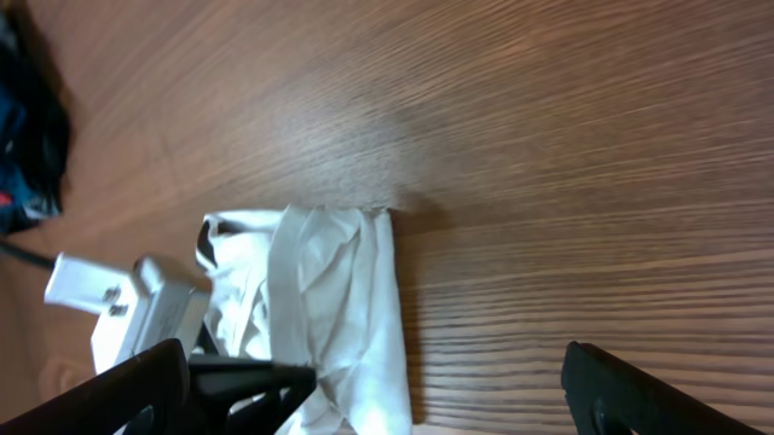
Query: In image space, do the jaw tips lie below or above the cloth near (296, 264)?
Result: The jaw tips appear below the cloth near (296, 264) in the photo.
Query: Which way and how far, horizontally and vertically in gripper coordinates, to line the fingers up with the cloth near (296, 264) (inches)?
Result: The gripper should go 2.3 inches to the left and 2.5 inches down.
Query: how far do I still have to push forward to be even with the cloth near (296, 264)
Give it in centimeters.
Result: 14.8 centimeters or so.
